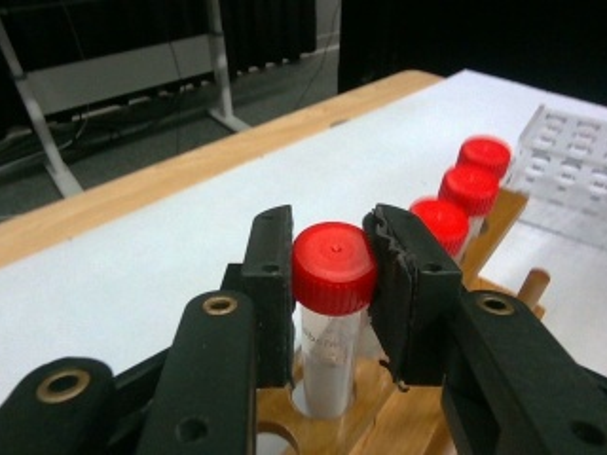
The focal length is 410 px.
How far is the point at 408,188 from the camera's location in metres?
0.392

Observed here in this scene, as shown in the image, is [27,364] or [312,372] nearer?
[312,372]

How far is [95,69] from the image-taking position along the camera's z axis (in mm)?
1488

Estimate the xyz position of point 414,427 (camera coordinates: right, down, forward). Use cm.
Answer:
(5.4, 9.7, 20.0)

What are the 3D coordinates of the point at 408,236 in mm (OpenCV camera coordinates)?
(22, 2, 86)

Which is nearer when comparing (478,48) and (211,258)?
(211,258)

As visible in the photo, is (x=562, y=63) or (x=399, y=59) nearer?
(x=562, y=63)

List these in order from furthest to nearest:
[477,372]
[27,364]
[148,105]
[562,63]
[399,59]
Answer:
[148,105]
[399,59]
[562,63]
[27,364]
[477,372]

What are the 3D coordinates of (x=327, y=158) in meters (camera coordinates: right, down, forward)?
(0.025, -0.073, 0.436)

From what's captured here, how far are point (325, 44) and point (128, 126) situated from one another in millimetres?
1476

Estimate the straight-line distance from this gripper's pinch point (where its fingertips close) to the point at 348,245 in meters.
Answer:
0.021

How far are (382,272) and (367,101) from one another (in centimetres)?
55.4

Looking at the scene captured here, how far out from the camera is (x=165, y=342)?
0.256 metres

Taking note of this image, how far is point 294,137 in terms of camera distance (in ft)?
1.694

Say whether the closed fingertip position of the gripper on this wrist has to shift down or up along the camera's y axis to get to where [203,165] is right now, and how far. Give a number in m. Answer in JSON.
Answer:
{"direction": "up", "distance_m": 0.078}

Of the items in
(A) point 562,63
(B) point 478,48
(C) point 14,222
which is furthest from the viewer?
(B) point 478,48

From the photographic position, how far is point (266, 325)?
77 mm

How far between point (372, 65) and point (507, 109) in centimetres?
110.7

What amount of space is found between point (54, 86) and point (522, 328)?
172.3 centimetres

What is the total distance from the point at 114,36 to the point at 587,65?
5.834 ft

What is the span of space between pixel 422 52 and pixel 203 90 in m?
1.267

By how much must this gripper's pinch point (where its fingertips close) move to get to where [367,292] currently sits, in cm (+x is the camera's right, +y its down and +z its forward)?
(0.7, 0.6, -2.5)

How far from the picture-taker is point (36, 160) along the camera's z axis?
166.9 cm

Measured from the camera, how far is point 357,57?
1.524 metres

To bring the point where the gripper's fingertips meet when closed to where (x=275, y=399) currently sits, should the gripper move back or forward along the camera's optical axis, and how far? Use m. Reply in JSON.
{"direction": "forward", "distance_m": 0.023}

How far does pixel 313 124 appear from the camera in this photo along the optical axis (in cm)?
54.8

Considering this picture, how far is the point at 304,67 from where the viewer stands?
2501 mm
